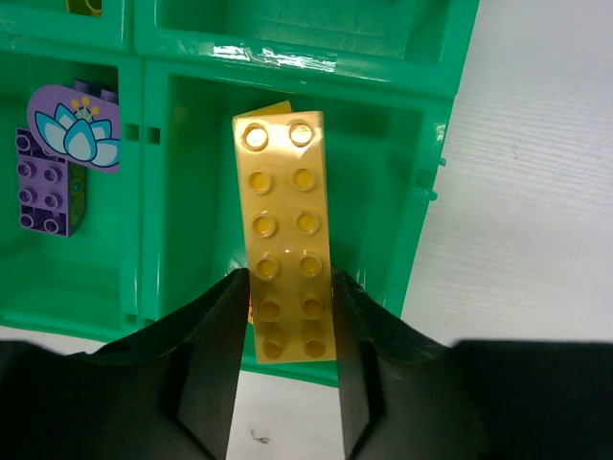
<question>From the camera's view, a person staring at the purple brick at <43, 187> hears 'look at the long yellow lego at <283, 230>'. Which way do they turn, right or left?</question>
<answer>Right.</answer>
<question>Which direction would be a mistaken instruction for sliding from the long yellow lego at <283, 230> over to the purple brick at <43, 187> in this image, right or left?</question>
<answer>Right.</answer>
